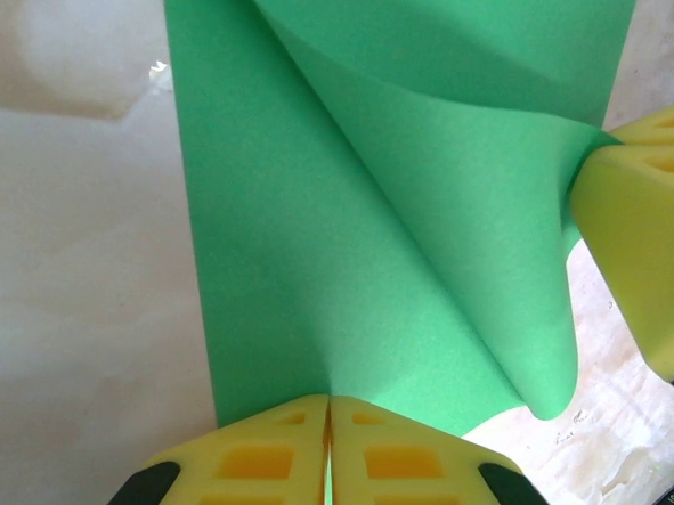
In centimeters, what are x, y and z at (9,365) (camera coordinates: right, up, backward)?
(-4.4, -1.5, -5.8)

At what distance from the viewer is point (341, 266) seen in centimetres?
8.2

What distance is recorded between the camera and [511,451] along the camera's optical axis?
0.496 feet

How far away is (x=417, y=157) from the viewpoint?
72mm

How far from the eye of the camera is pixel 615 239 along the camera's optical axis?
7.9 cm

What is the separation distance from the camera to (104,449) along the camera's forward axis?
0.070m

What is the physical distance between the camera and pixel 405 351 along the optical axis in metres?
0.100

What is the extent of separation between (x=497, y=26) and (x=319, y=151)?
0.042 meters

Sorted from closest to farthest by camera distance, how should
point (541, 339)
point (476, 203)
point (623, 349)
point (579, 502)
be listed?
point (476, 203) → point (541, 339) → point (623, 349) → point (579, 502)

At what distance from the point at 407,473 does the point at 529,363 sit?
0.055 m

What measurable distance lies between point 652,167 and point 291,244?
6.0 cm

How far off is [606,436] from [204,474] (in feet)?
0.662

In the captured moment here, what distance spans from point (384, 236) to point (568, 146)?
1.44 inches

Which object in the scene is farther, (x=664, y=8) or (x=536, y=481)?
(x=536, y=481)

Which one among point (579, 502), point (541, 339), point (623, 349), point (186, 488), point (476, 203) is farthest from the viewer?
point (579, 502)

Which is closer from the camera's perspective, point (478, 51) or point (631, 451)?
point (478, 51)

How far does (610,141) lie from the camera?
85mm

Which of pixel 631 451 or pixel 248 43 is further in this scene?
pixel 631 451

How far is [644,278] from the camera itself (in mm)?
73

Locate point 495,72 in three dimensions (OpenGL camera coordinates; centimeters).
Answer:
(3.0, 3.4, -8.6)

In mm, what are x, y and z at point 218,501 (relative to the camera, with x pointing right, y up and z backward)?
(-16, -33, -58)

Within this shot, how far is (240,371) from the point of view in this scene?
7.8 centimetres
